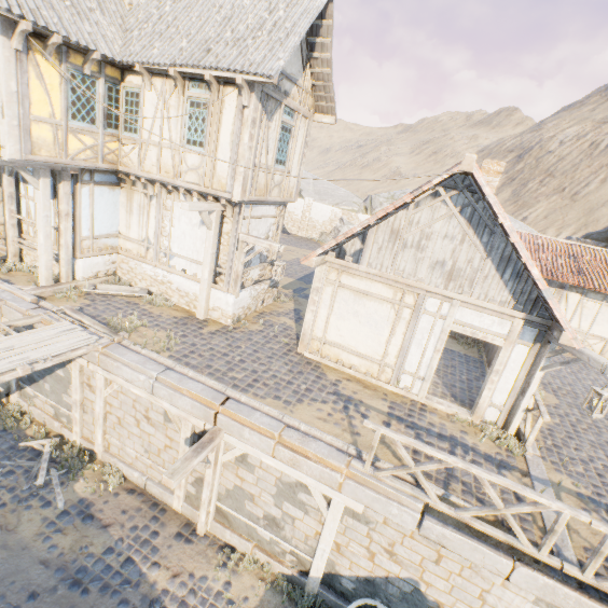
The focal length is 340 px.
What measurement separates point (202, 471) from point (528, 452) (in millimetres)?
7507

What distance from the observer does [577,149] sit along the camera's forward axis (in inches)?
2077

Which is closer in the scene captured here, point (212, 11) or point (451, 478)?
point (451, 478)

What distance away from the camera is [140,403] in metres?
8.44

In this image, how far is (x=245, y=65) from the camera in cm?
820

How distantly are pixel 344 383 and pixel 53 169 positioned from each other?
10200 millimetres

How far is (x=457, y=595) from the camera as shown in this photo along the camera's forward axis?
20.8ft

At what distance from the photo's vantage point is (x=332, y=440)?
7290 mm

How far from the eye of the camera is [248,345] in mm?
10308

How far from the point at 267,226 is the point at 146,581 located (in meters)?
9.85

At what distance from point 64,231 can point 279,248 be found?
266 inches

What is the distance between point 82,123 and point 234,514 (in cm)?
1098

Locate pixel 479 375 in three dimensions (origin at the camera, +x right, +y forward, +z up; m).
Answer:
(5.80, 11.61, -2.35)

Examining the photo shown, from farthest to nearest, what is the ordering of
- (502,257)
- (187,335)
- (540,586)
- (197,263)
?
(197,263), (187,335), (502,257), (540,586)

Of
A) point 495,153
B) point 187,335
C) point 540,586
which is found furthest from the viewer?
point 495,153

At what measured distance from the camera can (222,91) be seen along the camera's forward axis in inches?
347

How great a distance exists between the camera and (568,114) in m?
70.3

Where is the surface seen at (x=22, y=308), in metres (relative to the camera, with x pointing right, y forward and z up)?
(-7.72, 9.38, -0.12)

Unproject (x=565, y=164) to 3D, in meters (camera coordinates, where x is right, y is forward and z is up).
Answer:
(39.57, 51.73, 21.23)

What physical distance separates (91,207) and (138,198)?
4.81 feet

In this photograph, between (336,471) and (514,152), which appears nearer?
(336,471)

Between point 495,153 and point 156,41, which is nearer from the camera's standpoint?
point 156,41

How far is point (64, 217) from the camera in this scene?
33.9ft
